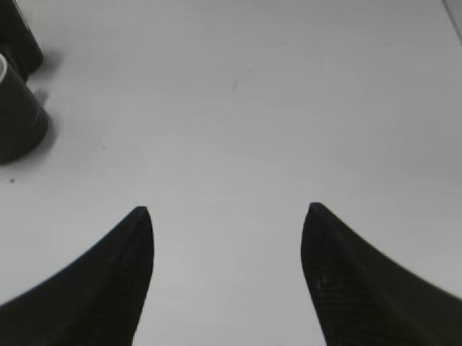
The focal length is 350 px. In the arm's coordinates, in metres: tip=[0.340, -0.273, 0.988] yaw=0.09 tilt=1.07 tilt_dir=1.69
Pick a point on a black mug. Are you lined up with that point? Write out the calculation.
Black mug: at (23, 117)
Spot straight below the gripper: below the picture
Error right in the picture ≈ -0.220 m
Error up in the picture ≈ 0.213 m
Picture right, in the arm's axes = (cos(yaw), sin(yaw)) = (cos(0.09), sin(0.09)) = (0.996, 0.090)
Picture up, in the arm's axes = (-sin(yaw), cos(yaw)) = (-0.090, 0.996)
Move = error right · picture right + error up · picture up = -0.220 · (0.996, 0.090) + 0.213 · (-0.090, 0.996) = (-0.238, 0.192) m
Target = tip + move = (0.340, -0.273) + (-0.238, 0.192) = (0.102, -0.081) m
Distance to move = √((-0.238)² + 0.192²) = 0.306 m
Lined up (within 0.02 m)? 0.306 ≥ 0.02, so no
